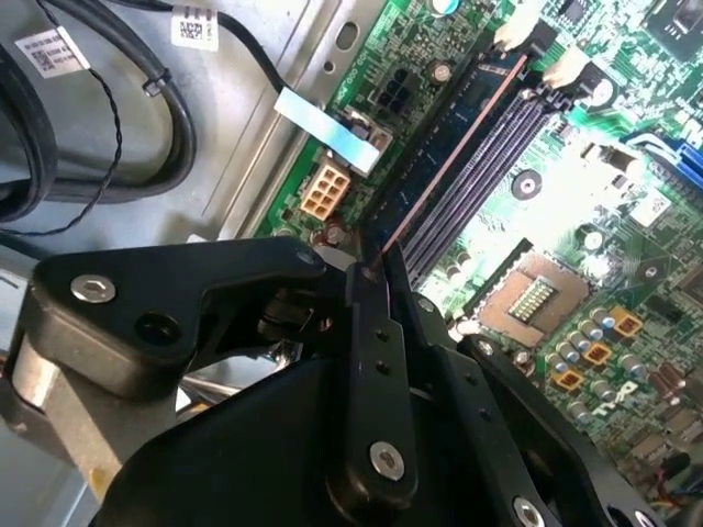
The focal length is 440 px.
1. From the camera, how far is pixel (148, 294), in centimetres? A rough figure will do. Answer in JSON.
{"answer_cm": 7}
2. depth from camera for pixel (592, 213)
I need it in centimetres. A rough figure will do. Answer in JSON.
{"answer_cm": 17}
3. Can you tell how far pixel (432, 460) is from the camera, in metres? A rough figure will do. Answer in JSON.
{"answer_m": 0.07}
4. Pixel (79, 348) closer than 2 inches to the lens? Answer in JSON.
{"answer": false}
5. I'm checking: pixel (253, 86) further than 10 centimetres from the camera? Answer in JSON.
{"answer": true}
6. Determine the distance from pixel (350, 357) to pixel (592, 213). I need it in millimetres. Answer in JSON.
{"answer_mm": 138}
